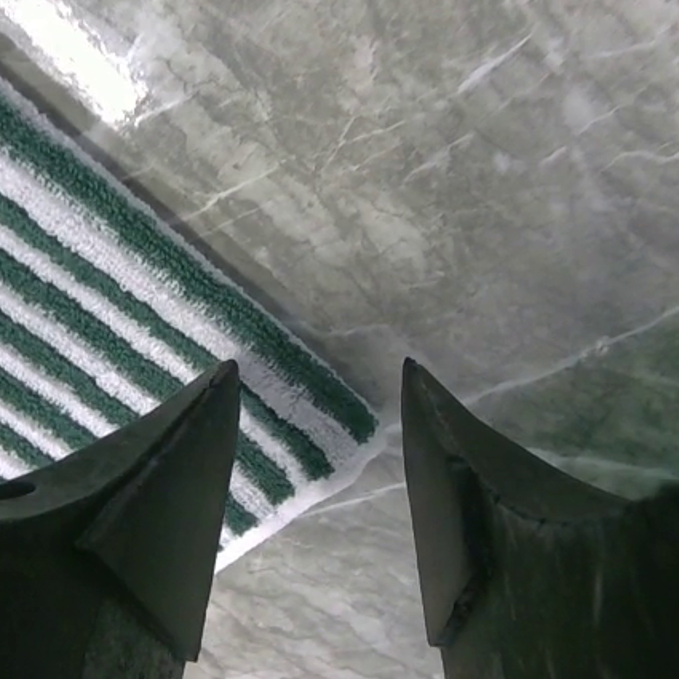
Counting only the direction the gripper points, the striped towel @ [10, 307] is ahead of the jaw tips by 2 cm.
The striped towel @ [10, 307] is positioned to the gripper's left.
